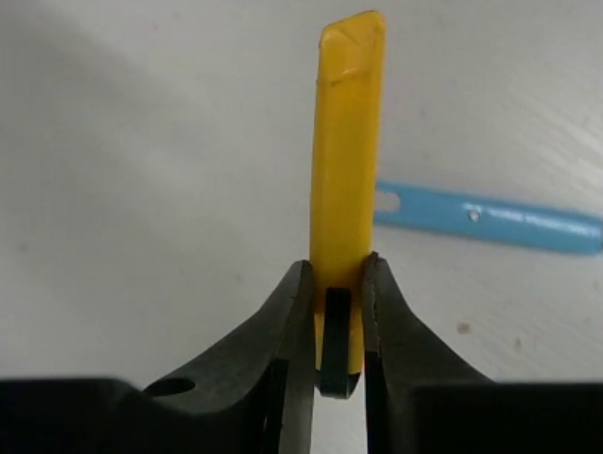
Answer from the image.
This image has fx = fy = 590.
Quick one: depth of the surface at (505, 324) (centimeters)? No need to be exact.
25 centimeters.
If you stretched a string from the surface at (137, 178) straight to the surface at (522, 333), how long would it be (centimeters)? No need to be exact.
19 centimeters.
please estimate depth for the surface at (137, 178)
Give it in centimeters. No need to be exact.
29 centimeters.
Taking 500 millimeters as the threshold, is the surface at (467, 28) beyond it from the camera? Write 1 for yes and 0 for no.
0
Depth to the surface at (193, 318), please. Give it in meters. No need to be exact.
0.29 meters.
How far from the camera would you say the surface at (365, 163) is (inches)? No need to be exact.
5 inches.
